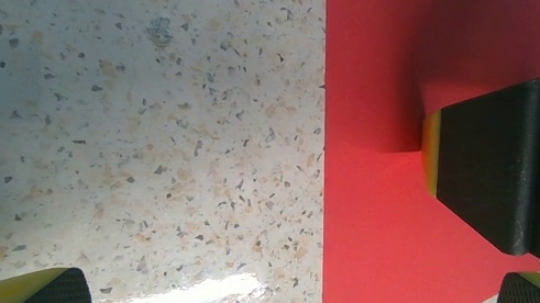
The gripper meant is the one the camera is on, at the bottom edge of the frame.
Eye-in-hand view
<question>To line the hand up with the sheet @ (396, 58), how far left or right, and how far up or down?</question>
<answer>44 millimeters right, then 18 millimeters up</answer>
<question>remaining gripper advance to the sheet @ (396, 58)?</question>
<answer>~113 millimeters</answer>
